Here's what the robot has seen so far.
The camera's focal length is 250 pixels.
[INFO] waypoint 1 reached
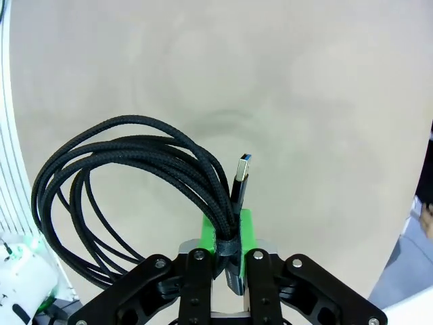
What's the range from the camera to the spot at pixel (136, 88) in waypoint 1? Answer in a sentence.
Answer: From the lens, the spot at pixel (136, 88) in waypoint 1 is about 23.4 cm away.
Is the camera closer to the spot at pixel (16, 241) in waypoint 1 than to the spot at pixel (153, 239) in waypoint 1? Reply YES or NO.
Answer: NO
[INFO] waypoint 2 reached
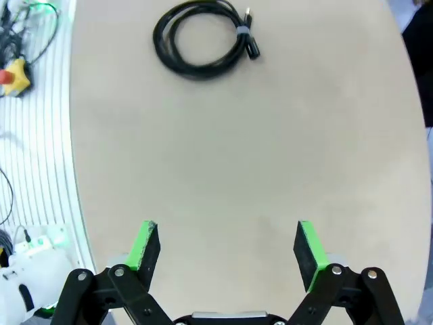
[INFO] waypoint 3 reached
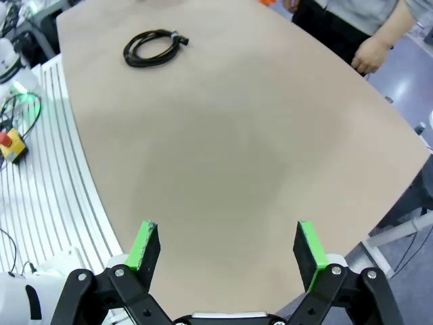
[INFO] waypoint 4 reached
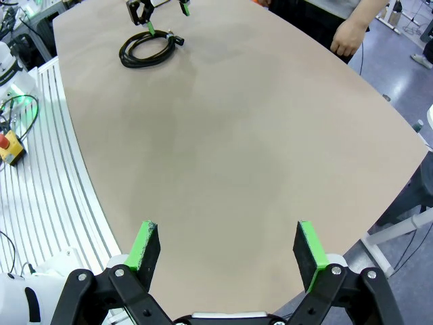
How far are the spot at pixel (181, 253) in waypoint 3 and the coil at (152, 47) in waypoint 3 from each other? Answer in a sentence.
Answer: The spot at pixel (181, 253) in waypoint 3 and the coil at (152, 47) in waypoint 3 are 47.5 cm apart.
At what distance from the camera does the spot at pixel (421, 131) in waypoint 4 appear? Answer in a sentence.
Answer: The distance between the lens and the spot at pixel (421, 131) in waypoint 4 is 144.6 cm.
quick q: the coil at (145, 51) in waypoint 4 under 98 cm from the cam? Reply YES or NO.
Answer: YES
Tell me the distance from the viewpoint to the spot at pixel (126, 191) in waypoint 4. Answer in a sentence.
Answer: The depth at the spot at pixel (126, 191) in waypoint 4 is 37.5 cm.
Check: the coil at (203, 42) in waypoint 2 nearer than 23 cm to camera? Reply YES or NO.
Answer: NO
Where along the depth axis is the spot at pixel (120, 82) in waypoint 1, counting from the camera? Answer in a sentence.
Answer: The spot at pixel (120, 82) in waypoint 1 lies at roughly 23.0 cm from the camera.
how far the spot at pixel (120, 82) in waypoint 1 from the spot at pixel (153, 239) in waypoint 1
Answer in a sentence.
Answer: Going straight from the spot at pixel (120, 82) in waypoint 1 to the spot at pixel (153, 239) in waypoint 1 covers 19.8 cm.
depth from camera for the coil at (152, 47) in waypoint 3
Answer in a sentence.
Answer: Relative to the camera, the coil at (152, 47) in waypoint 3 sits at a depth of 53.6 cm.
